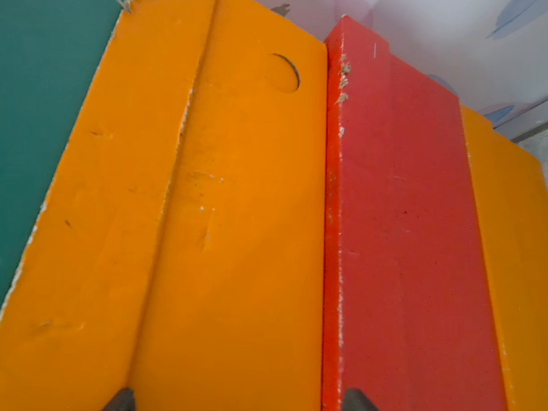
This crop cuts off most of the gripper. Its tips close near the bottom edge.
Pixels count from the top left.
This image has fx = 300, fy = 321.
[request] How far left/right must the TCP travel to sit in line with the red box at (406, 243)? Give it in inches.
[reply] 3 inches right
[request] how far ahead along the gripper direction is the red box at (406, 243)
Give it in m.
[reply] about 0.08 meters
